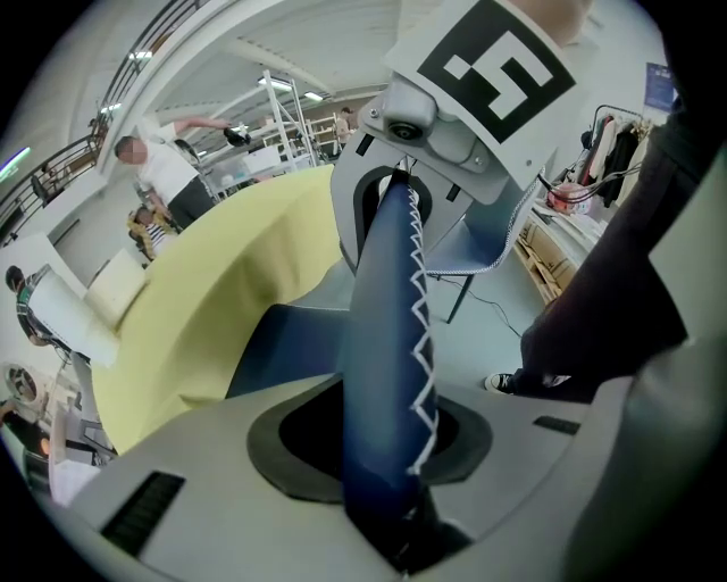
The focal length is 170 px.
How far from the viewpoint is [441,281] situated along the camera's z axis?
3.640ft

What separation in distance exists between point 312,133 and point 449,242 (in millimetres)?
6758

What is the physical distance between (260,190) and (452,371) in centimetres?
126.0

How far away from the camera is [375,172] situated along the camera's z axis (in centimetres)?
10.5

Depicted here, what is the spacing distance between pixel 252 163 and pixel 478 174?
7.287ft

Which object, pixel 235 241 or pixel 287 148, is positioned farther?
pixel 287 148

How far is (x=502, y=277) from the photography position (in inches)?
41.84

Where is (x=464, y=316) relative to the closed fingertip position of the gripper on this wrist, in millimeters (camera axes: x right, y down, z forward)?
(566, 123, 816)

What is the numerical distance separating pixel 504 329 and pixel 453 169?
1105mm

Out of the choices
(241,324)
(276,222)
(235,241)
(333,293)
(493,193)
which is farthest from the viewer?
(333,293)

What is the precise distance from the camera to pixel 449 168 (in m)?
0.093

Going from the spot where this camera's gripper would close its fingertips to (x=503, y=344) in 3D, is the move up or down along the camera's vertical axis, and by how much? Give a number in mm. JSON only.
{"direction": "down", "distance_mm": 271}

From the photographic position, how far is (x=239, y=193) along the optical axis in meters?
0.783

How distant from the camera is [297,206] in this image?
0.433 metres

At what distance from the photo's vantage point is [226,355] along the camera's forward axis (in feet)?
0.748

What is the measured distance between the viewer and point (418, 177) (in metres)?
0.104

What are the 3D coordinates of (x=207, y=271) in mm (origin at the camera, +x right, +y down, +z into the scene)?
(-297, -29, 252)

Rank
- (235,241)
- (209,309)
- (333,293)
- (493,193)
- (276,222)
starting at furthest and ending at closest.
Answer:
(333,293), (276,222), (235,241), (209,309), (493,193)

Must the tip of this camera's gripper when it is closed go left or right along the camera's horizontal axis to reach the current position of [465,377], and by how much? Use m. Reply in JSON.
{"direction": "right", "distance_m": 0.477}

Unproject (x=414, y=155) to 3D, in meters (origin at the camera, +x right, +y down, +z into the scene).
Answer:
(0.031, -0.085, 0.093)

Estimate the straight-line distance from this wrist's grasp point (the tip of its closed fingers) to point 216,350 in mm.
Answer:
270

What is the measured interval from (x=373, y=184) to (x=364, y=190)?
12mm

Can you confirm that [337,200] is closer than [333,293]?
Yes

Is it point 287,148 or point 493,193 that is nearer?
point 493,193

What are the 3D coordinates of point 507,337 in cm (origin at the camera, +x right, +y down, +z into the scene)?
(80.5, 29.0, 80.3)

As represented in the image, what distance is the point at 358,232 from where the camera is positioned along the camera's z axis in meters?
0.135

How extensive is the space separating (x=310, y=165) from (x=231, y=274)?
2.450 metres
